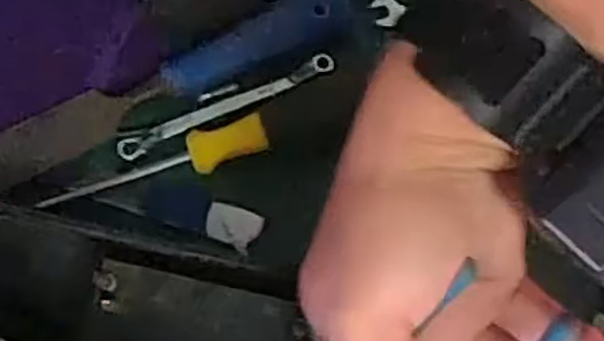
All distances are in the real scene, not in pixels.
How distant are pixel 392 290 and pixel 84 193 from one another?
224 mm

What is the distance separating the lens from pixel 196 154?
1.307 feet

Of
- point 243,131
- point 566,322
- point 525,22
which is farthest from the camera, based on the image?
point 243,131

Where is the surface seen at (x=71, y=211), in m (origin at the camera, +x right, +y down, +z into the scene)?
(-0.120, 0.021, 0.403)

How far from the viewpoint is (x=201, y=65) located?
414 mm

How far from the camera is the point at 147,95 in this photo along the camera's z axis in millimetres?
414

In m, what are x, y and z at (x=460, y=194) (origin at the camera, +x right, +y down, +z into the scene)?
(0.049, 0.008, 0.247)

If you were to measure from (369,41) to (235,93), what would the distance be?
7.8cm

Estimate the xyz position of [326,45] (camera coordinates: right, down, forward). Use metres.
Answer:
(0.013, -0.067, 0.423)

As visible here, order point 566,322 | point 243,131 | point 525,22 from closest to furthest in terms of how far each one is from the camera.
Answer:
point 525,22 → point 566,322 → point 243,131

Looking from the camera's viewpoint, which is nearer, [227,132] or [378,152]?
[378,152]

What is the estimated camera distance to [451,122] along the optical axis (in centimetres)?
24.3

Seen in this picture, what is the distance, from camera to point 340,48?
0.425 meters

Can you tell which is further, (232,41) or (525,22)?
(232,41)

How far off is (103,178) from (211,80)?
7.7 centimetres

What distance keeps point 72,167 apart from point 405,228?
23.0 centimetres

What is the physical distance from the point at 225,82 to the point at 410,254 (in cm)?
21.2

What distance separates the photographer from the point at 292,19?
419mm

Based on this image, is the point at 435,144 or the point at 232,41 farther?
the point at 232,41

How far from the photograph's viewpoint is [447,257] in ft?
0.777

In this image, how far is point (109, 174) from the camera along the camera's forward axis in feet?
1.340

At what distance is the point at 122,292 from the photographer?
1.113 feet

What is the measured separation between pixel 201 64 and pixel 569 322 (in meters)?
0.231
